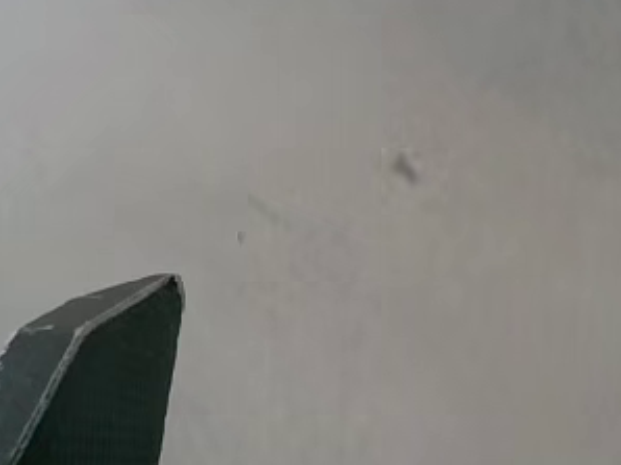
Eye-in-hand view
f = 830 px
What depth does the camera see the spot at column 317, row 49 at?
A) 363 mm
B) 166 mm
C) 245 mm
C
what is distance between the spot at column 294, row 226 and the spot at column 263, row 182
17 mm
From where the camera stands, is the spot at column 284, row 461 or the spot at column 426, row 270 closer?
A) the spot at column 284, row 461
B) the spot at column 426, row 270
A
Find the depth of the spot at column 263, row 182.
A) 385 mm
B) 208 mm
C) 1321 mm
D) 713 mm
B
